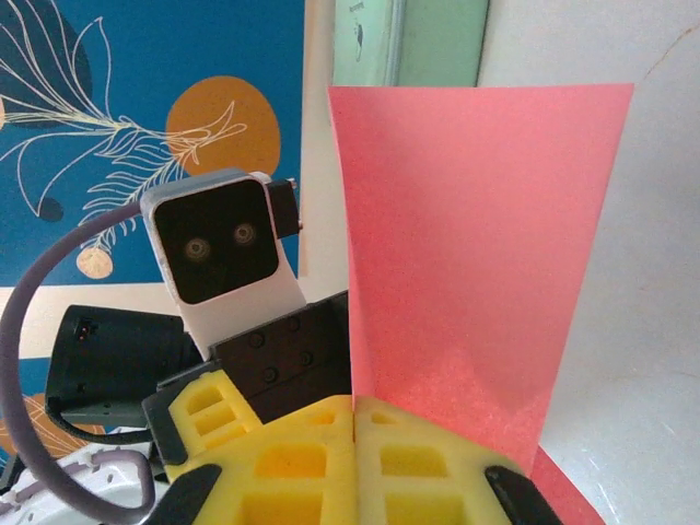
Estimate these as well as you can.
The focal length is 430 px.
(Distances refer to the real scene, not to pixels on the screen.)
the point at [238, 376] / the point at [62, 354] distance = 0.101 m.
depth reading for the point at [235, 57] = 0.574 m.
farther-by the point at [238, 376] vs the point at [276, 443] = 0.089 m.
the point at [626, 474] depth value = 0.245 m.
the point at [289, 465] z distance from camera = 0.073 m.
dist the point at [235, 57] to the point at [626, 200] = 0.514 m.
